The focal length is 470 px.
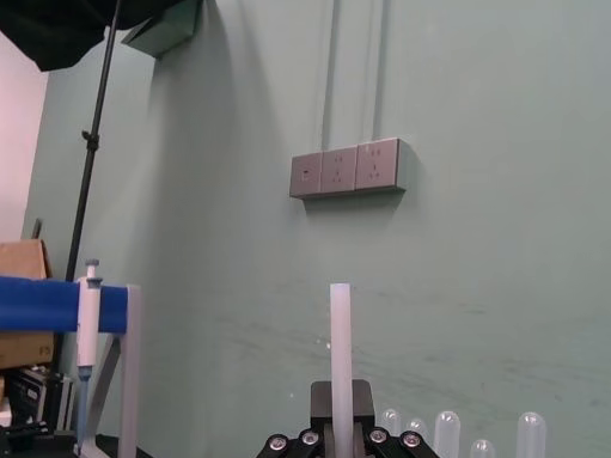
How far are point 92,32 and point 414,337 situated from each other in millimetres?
1153

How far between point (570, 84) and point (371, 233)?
1.288 feet

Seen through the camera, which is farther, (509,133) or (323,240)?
(323,240)

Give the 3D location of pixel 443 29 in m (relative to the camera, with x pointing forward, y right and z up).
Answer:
(0.818, 0.241, 0.350)

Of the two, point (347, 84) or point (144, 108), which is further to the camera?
point (144, 108)

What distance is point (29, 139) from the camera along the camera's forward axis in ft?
8.36

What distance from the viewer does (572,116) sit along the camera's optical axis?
2.129ft

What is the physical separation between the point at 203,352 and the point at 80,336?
0.57 meters

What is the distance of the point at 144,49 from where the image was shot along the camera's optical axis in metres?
1.61

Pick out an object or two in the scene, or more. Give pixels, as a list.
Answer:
- rod (338, 340)

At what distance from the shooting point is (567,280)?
623mm

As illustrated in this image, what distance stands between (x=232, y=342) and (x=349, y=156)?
52.5 cm

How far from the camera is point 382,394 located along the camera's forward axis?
80.0 centimetres

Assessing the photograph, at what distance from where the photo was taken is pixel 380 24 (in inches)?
36.10

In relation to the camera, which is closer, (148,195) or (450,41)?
(450,41)

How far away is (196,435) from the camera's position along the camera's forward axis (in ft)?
3.78

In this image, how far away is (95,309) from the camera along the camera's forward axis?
64.4cm

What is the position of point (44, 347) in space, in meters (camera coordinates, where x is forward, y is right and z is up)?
(1.765, -0.977, -0.444)
